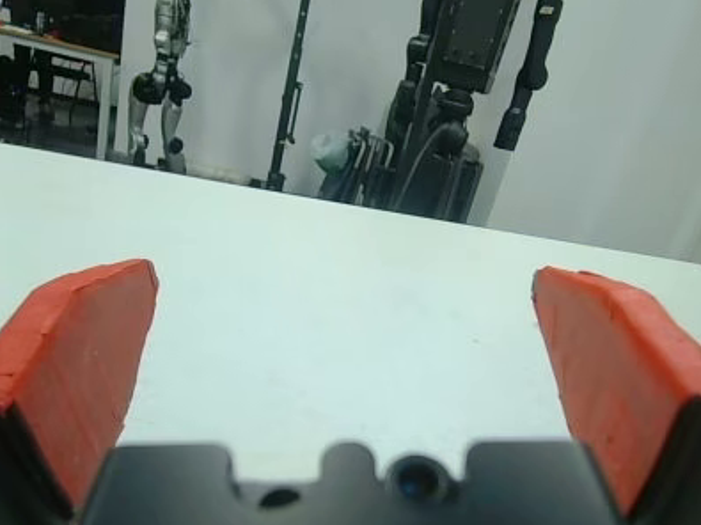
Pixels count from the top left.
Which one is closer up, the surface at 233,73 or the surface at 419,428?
surface at 419,428
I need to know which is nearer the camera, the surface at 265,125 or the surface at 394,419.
surface at 394,419
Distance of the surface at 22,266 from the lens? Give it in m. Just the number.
0.310
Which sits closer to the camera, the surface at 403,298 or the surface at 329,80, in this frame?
surface at 403,298
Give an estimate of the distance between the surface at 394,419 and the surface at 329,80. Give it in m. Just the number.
2.771
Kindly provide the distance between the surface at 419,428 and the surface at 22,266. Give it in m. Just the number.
0.244
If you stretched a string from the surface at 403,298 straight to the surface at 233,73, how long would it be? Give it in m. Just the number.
2.552
